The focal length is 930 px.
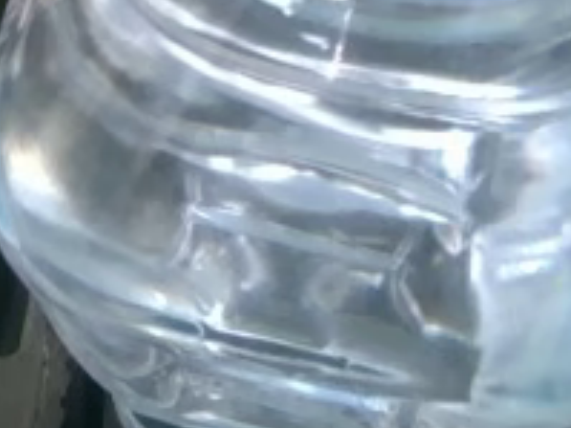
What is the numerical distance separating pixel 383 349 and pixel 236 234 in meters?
0.014

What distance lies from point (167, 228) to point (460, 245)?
0.073ft

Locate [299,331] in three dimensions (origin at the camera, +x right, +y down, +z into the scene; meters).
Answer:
(0.001, 0.009, 0.072)

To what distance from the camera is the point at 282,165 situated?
0.233 ft

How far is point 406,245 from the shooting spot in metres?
0.071

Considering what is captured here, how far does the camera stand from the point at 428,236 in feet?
0.234

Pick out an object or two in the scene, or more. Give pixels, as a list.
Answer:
- water bottle (371, 127)

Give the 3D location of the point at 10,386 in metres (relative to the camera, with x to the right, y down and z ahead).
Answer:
(-0.023, 0.014, 0.080)

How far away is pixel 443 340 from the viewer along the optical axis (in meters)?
0.072

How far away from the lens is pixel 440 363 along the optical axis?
0.237 ft

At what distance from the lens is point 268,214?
0.234ft

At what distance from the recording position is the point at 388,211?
0.234 ft

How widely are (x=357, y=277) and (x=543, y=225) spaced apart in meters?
0.015

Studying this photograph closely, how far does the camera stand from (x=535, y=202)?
7.3cm
